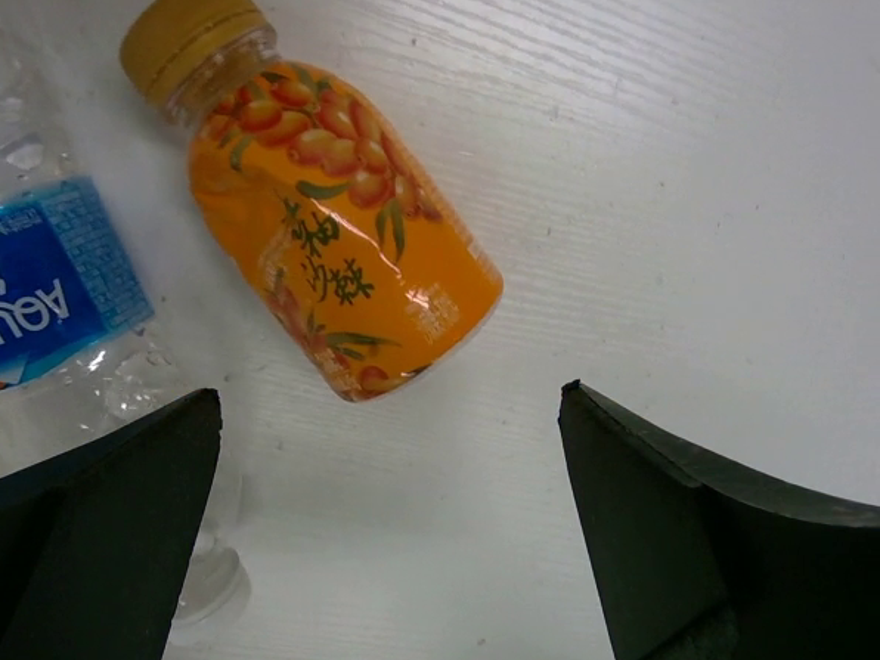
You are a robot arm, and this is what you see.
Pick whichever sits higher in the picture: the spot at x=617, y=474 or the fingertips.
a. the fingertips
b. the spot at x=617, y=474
a
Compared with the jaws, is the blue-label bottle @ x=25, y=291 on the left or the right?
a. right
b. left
b
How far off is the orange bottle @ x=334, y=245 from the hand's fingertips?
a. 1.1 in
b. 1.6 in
b
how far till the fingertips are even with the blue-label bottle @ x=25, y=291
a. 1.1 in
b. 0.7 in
b
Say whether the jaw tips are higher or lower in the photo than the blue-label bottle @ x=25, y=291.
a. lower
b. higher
a
